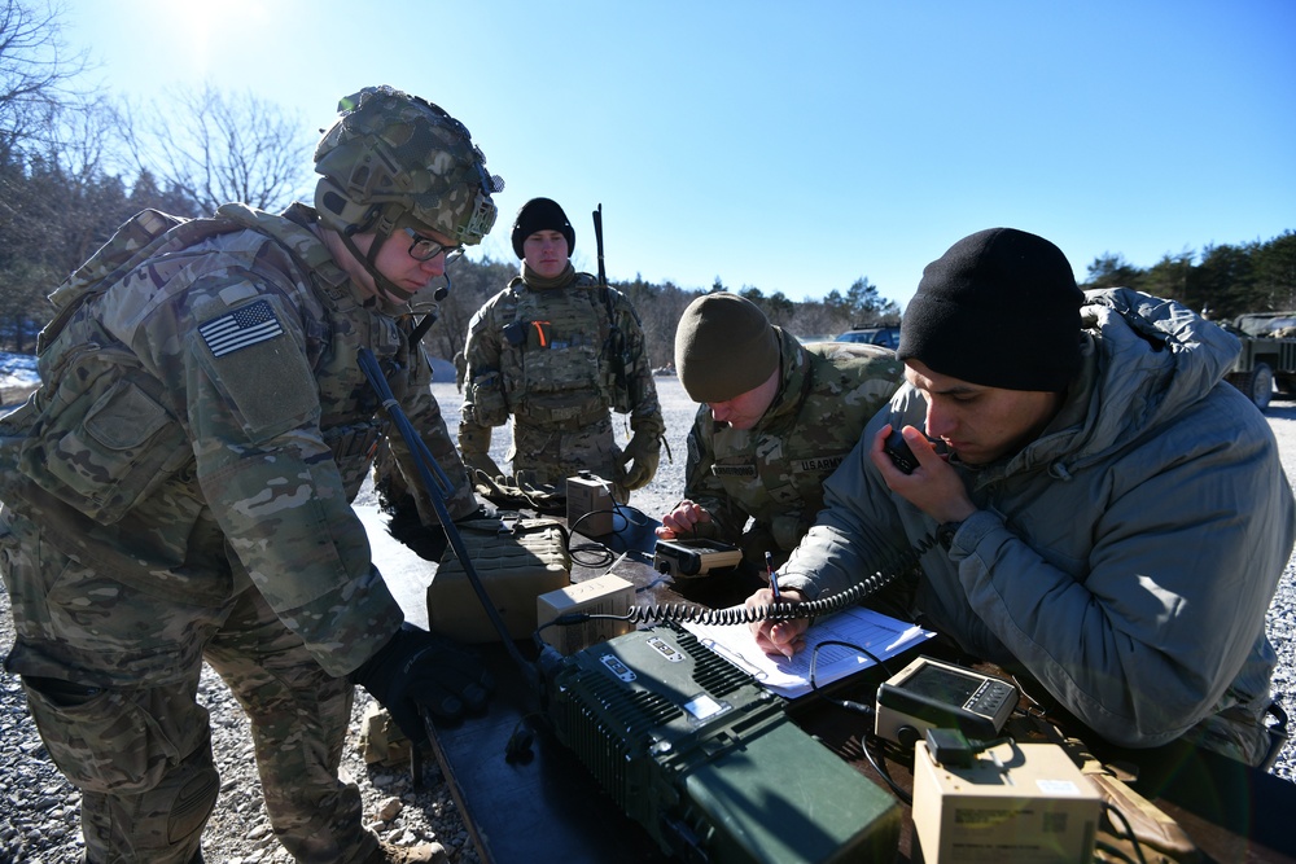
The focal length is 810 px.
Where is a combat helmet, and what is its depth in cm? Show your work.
Position in the image: (401, 171)
Edges: (320, 143), (494, 207)
Size in the image = sqrt((494 - 320)^2 + (207 - 143)^2) = 185 px
True size: about 29.1 cm
Depth = focal length * true size / size in the image = 810 * 29.1 / 185 = 127.4 cm
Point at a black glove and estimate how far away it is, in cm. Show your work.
Position in the image: (424, 679)
Edges: (351, 672), (491, 689)
Size in the image = sqrt((491 - 351)^2 + (689 - 672)^2) = 141 px
True size: about 18.3 cm
Depth = focal length * true size / size in the image = 810 * 18.3 / 141 = 105.1 cm
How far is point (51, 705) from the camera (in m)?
1.122
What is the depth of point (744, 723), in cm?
81.0
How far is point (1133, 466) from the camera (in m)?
0.942
